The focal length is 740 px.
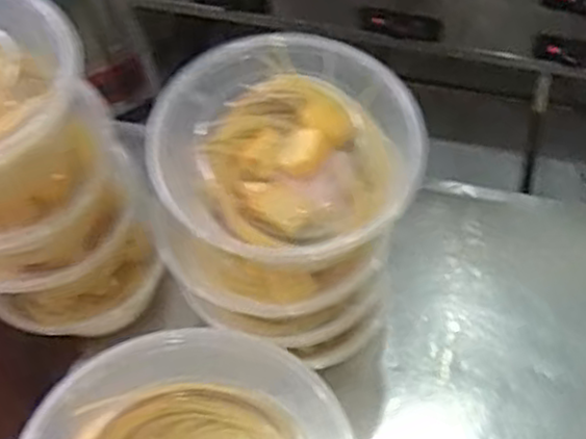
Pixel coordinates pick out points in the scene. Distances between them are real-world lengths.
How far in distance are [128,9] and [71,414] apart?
48.96 inches

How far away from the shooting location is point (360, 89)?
524 millimetres

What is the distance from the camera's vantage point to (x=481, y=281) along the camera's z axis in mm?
764

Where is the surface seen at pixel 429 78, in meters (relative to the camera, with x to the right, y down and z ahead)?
(0.344, -0.342, 1.886)

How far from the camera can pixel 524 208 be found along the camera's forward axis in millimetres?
837

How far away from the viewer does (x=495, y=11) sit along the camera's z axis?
4.184ft

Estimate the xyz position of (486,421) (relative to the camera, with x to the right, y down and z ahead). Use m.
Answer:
(0.186, 0.193, 0.678)

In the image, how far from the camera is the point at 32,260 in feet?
2.09

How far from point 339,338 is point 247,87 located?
23.9cm

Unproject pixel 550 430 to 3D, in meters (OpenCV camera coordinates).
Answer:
(0.245, 0.200, 0.665)

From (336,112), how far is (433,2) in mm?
850

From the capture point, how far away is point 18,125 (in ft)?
1.72

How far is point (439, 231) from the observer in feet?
2.59

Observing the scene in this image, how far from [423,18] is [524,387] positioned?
0.81m

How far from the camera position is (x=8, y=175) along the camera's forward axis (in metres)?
0.59

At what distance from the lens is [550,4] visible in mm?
1242
